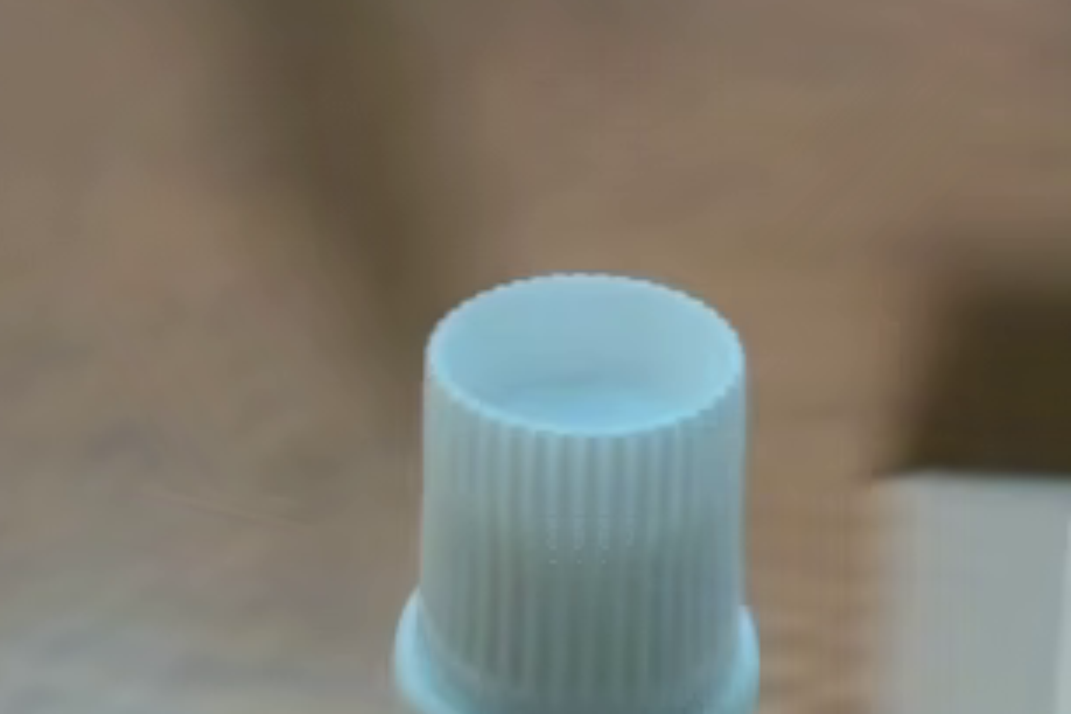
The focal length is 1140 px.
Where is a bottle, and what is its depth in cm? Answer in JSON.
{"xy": [579, 656], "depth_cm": 5.2}
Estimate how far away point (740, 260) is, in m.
0.31
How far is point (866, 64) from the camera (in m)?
0.32
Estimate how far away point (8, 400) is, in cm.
26.8
